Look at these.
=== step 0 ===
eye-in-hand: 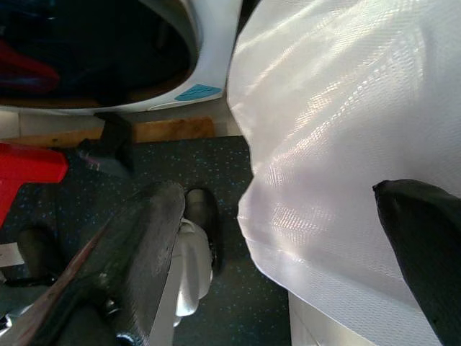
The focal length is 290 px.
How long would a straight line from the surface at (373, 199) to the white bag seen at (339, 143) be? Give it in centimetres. The distance is about 3.1 centimetres.
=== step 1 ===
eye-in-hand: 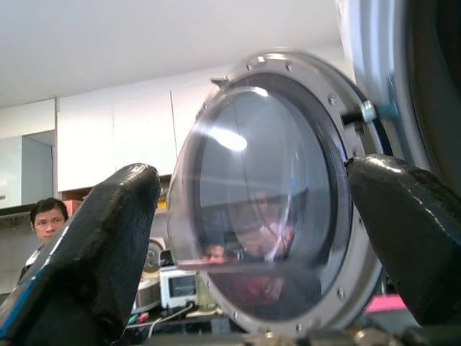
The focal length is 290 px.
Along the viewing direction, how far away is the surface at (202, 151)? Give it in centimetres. Estimated at 57.1 centimetres.
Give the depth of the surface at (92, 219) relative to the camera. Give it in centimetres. The depth is 6.4 centimetres.
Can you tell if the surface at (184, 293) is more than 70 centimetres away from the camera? yes
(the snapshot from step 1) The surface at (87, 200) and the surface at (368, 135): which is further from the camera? The surface at (368, 135) sits farther back.
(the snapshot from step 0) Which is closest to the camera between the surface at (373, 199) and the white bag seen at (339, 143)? Looks like the surface at (373, 199).
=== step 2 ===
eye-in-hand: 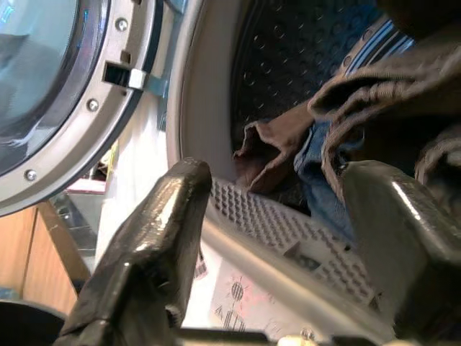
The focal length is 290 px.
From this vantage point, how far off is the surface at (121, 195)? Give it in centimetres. Depth: 31.3 centimetres.
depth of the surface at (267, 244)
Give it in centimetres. Its depth is about 21.4 centimetres.
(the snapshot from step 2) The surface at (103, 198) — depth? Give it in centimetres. Close to 30.8 centimetres.
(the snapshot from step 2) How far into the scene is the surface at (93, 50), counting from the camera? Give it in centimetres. About 26.5 centimetres from the camera.
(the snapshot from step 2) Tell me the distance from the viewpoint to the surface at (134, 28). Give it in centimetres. Close to 26.3 centimetres.
